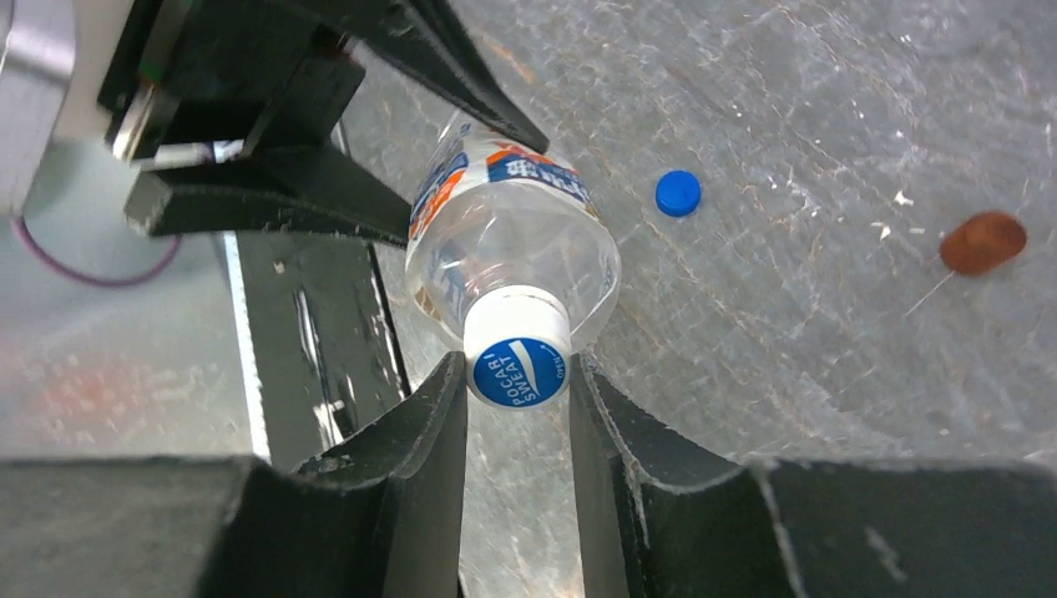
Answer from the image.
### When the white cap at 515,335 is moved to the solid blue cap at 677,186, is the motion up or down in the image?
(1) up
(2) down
(1) up

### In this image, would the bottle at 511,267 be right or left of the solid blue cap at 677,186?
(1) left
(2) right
(1) left

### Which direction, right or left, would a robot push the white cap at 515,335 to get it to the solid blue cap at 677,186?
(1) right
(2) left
(1) right

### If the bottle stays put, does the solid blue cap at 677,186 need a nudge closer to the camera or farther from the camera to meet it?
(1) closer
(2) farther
(1) closer

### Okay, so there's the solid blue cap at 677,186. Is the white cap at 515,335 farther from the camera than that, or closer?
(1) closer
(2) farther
(1) closer

